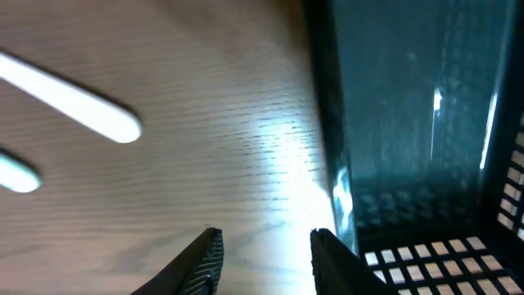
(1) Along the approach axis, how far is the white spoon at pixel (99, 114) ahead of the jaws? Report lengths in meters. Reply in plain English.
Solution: Counting only the direction the gripper points, the white spoon at pixel (99, 114) is ahead of the jaw tips by 0.089 meters.
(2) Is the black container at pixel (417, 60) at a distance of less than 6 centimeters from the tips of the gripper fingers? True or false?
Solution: False
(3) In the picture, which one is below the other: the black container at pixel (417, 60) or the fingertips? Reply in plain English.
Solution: The fingertips appear below the black container at pixel (417, 60) in the picture.
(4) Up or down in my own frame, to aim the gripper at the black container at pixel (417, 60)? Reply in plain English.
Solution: To aim directly at the black container at pixel (417, 60), the end effector must shift, in its own frame, up.
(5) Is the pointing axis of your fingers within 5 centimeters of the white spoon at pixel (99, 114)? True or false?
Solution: False
